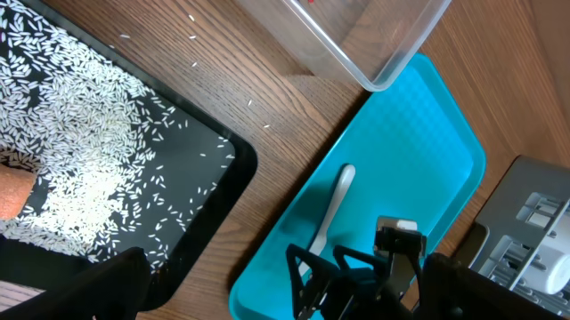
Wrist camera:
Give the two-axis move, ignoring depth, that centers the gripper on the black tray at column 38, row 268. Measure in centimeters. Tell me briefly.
The offset is 20.2 cm to the left and 11.1 cm down.
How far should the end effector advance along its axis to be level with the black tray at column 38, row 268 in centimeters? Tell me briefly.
Approx. 10.1 cm.
